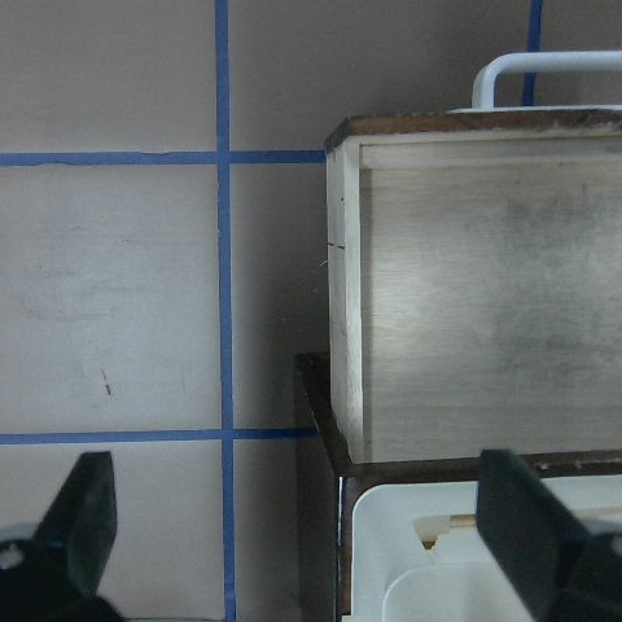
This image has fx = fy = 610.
Q: Sideways adjustment for the handle at x=614, y=58?
A: right 21.5 cm
Q: What is the forward (approach-axis) distance from the jaw tips to the handle at x=614, y=58?
A: 26.9 cm
Q: up/down in my cam frame to face the handle at x=614, y=58
A: up
